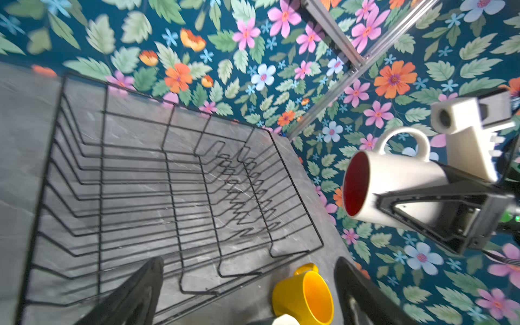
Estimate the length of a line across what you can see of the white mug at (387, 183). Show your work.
Real size ≈ 12.3 cm
Endpoints: (357, 219), (427, 138)
Size in the image = √((427 − 357)² + (219 − 138)²) = 107 px
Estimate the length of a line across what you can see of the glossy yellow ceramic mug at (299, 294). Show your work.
Real size ≈ 11.6 cm
Endpoints: (272, 294), (330, 294)
Size in the image = 330 − 272 = 58 px
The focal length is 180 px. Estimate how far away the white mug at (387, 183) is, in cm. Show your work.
Distance from the camera = focal length × real size / size in the image = 180 × 12.3 / 107 = 20.7 cm
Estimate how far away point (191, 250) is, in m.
0.348
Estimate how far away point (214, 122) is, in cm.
61.7
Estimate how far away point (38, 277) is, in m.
0.222
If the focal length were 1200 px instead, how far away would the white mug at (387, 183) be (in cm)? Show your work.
Distance from the camera = focal length × real size / size in the image = 1200 × 12.3 / 107 = 137.9 cm
